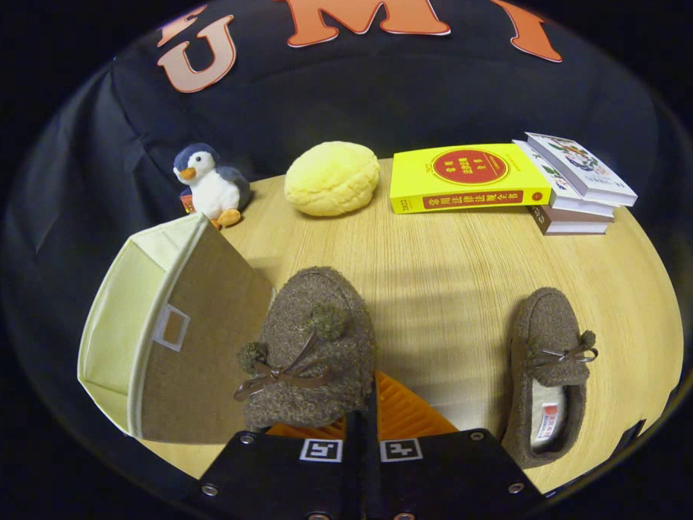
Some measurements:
Which is at less depth: the storage box located at (173, 339) or the yellow cushion located at (332, 178)? Answer: the storage box
Of the book located at (471, 178) and the surface at (300, 119), which sits deeper in the scene? Answer: the surface at (300, 119)
Please tell me the depth of the worktop located at (447, 270) as seen from the camera. Use cm. Answer: about 31.4 cm
Is the fuzzy brown slipper located at (310, 350) or is the toy penguin located at (208, 185) the farther one from the camera? Answer: the toy penguin
Which is the far one, the surface at (301, 417) or the surface at (521, 110)? Answer: the surface at (521, 110)
Which one's further back, the surface at (376, 189) or the surface at (546, 307)? Answer: the surface at (376, 189)
Which one's nearer, the surface at (551, 305) or the surface at (532, 424)? Answer: the surface at (532, 424)
